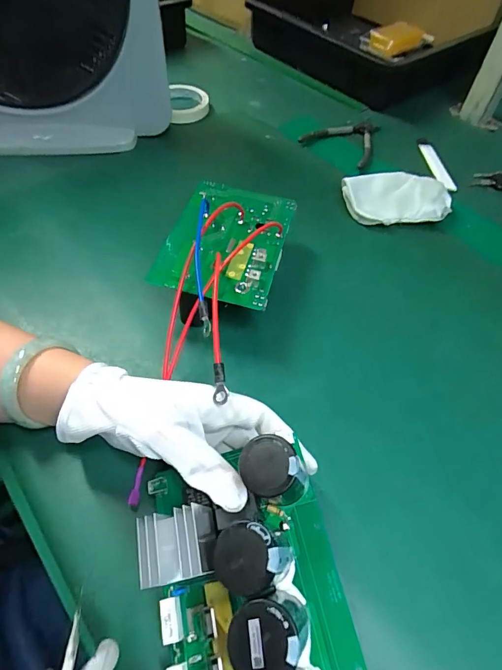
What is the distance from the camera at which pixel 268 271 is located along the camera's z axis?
362mm

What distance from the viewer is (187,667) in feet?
0.738

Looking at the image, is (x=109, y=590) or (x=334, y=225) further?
(x=334, y=225)

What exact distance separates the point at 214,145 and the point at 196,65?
265 millimetres

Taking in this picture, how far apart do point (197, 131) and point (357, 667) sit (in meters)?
0.656

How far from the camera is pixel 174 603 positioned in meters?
0.237

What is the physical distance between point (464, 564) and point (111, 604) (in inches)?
9.81

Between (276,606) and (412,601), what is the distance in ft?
0.472

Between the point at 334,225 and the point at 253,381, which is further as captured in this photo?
the point at 334,225

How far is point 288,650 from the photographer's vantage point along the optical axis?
0.585 ft

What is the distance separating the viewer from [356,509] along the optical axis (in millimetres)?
304

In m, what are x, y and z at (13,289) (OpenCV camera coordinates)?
(-0.273, -0.052, 0.443)

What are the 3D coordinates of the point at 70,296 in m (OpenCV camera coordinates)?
(-0.211, -0.045, 0.451)

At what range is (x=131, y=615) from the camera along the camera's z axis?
0.811 feet

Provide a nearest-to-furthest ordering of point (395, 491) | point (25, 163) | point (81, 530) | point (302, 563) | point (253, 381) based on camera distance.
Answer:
point (302, 563) < point (81, 530) < point (395, 491) < point (253, 381) < point (25, 163)

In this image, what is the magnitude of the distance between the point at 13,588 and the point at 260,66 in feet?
2.824

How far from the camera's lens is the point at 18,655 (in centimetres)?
29.6

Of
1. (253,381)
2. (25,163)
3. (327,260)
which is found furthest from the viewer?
(25,163)

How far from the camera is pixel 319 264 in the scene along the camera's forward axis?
17.55 inches

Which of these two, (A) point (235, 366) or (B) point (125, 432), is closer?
(B) point (125, 432)

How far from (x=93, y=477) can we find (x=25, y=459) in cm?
5.6

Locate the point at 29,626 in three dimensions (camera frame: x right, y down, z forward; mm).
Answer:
(-181, 239, 316)

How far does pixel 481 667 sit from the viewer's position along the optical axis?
24.9 centimetres
